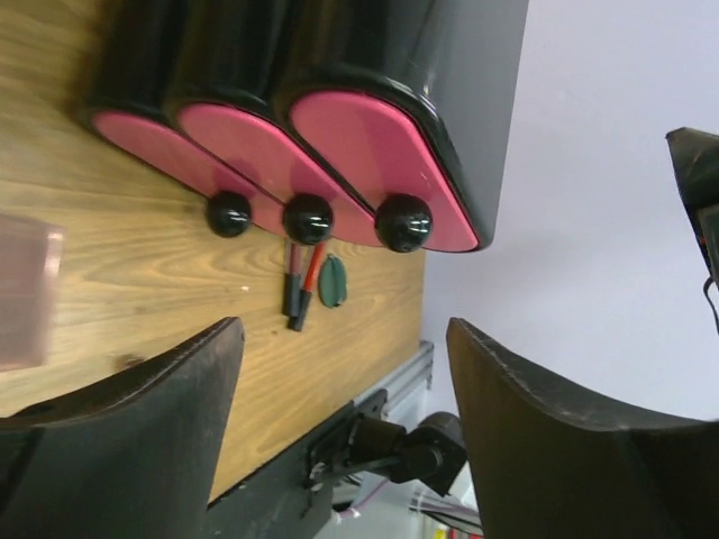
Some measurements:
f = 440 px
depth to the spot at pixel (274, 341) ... 39cm
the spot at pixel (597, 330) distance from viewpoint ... 69cm
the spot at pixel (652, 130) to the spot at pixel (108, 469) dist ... 76cm
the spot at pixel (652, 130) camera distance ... 63cm
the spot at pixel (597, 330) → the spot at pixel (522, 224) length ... 20cm
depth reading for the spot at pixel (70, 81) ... 22cm
